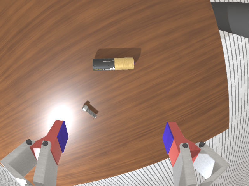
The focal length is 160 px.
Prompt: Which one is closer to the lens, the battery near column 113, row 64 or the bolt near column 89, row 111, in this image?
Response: the battery

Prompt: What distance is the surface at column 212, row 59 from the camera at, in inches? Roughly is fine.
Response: approx. 11 in

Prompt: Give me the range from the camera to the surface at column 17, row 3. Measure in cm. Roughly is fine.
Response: approx. 20 cm

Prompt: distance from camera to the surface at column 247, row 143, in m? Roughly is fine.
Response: approx. 1.49 m

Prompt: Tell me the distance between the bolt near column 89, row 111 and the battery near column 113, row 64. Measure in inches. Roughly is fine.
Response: approx. 5 in

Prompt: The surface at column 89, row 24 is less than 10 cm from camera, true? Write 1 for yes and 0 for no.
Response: 0

